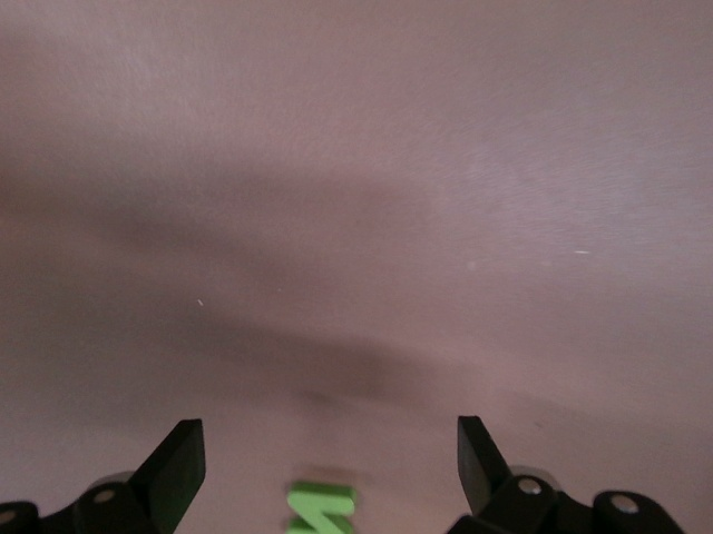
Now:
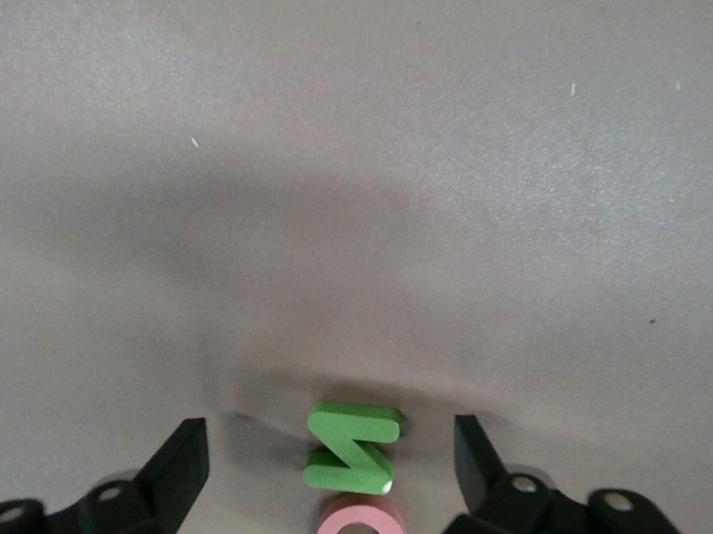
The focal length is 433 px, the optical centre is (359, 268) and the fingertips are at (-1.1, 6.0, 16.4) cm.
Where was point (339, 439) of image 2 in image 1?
[311, 510]
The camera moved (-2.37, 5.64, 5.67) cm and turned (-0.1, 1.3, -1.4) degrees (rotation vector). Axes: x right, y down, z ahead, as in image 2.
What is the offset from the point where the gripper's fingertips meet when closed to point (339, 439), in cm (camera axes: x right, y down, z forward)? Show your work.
In image 1: (311, 510)
Lens distortion: small
Corrected for the turn = (311, 510) rotated by (0.1, -1.3, 1.4) degrees = (295, 508)
Shift in y = 508 - 439 = 69 px
Pixels from centre = 508 - 268 = 240 px
Depth = (focal length × move down - pixels from centre × move ahead) / shift = (433 × 5.64 - 240 × 5.67) / 69 = (2442.12 - 1360.8) / 69 = 1081.32 / 69 = 15.7 cm
Right of the camera = (x - centre x) × depth / focal length = (339 - 359) × 15.7 / 433 = -0.7 cm
Down from the camera = (y - centre y) × depth / focal length = (439 - 268) × 15.7 / 433 = 6.2 cm
Offset = (right, down, depth) - fingertips = (-0.7, 6.2, 15.7) - (-1.1, 6.0, 16.4) = (0.4, 0.2, -0.7) cm
Would closing now pinch that exact spot? yes
